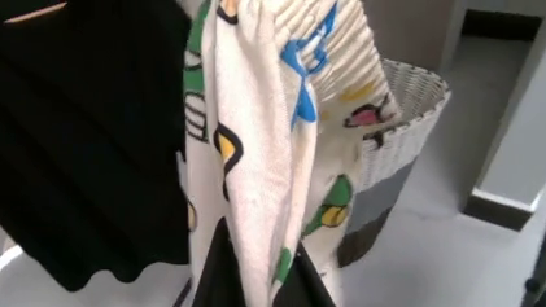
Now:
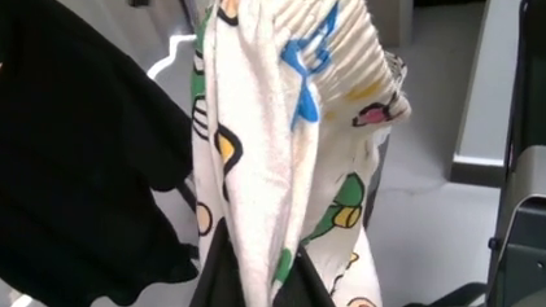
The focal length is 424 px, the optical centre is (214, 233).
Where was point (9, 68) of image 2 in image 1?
[70, 9]
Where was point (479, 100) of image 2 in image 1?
[512, 139]
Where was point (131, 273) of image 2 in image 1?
[139, 249]
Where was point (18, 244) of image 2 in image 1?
[36, 195]
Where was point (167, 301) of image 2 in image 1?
[162, 279]
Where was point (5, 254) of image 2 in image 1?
[21, 203]
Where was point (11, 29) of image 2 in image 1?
out of view
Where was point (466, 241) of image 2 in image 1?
[468, 274]
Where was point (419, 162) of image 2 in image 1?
[436, 189]
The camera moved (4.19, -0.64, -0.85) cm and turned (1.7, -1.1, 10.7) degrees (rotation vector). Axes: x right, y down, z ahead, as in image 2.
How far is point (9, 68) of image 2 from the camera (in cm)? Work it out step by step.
In image 1: (70, 9)
Lens distortion: small
Corrected for the turn = (70, 9) rotated by (-1.7, 1.1, -10.7) degrees = (44, 55)
Disparity in x = 44 - 9 = 35 px
Pixels from centre = 44 - 214 = -170 px
Depth = (focal length * move right - pixels from centre * move ahead) / disparity = (424 * 4.19 - (-170) * (-0.85)) / 35 = (1776.56 - 144.5) / 35 = 1632.06 / 35 = 46.6 cm
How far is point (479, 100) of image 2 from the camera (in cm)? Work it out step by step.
In image 1: (512, 139)
Lens distortion: too large to triangulate
Depth ~ 90.2 cm
